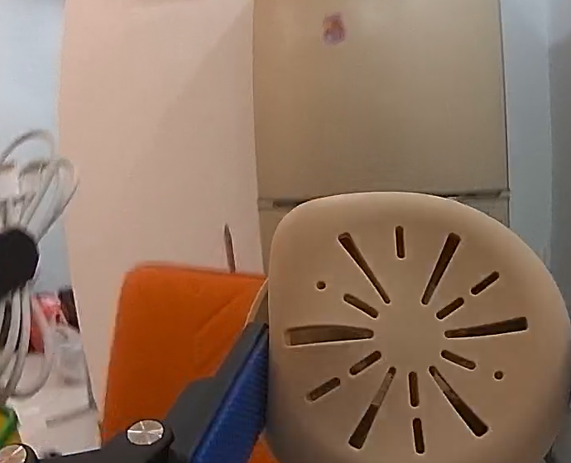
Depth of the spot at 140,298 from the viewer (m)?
That's 0.745 m.
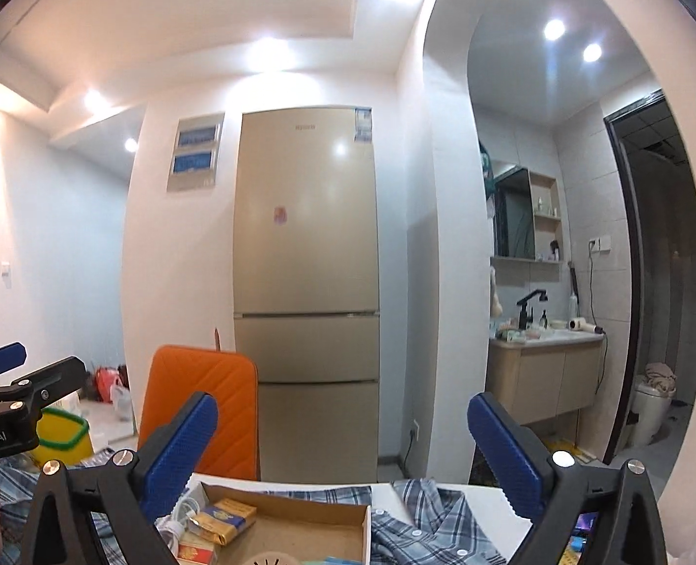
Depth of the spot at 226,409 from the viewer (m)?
That's 0.573 m.
